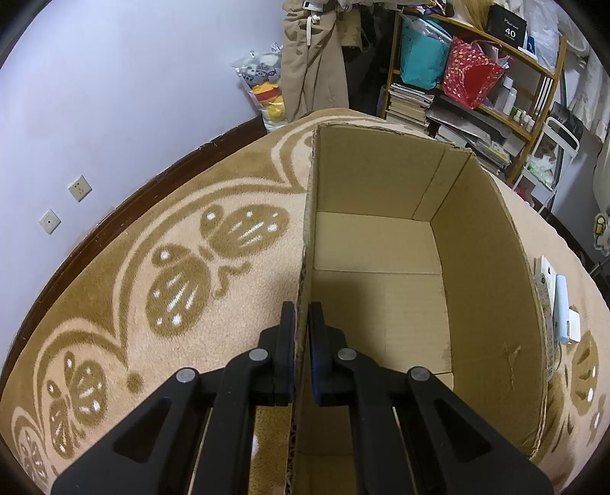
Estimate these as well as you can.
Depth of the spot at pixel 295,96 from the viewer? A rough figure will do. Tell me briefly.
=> Relative to the camera, the spot at pixel 295,96 sits at a depth of 0.89 meters.
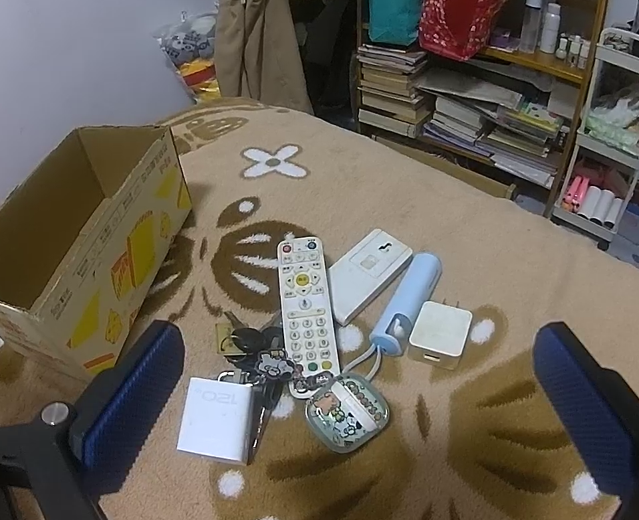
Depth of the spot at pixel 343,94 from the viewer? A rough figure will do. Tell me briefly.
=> Relative to the camera, the spot at pixel 343,94 sits at a depth of 1.33 meters.
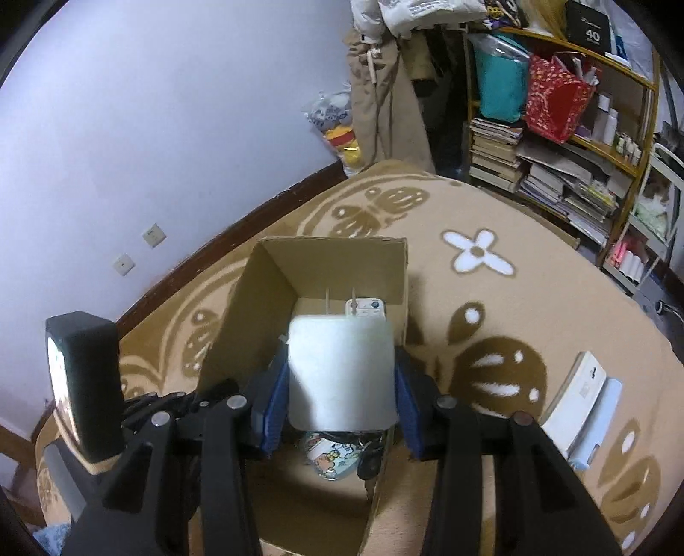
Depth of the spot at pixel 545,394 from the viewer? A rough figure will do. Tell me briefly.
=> Relative to the camera, the spot at pixel 545,394 sits at a depth of 0.20 meters.
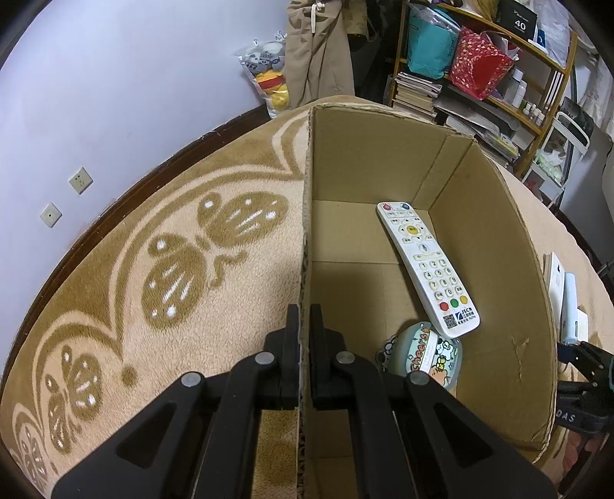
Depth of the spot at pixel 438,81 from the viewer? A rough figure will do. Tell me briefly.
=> Relative to the camera, the spot at pixel 438,81 sits at a depth of 0.67 meters.
